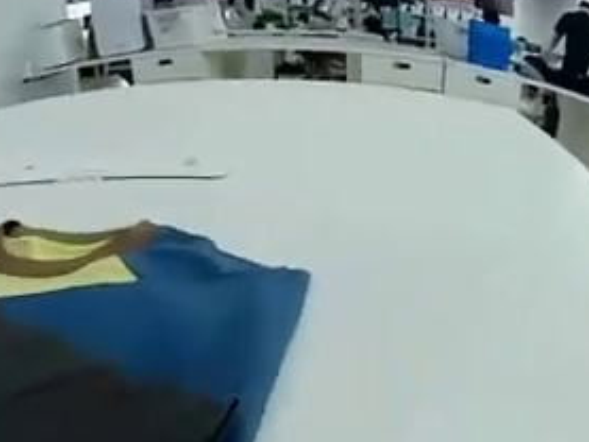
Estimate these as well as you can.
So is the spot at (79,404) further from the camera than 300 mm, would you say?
No.

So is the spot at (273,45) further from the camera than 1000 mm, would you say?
Yes.

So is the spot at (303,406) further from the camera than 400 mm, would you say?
No.

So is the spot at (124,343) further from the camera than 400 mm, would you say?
No.

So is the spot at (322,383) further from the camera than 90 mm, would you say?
Yes.

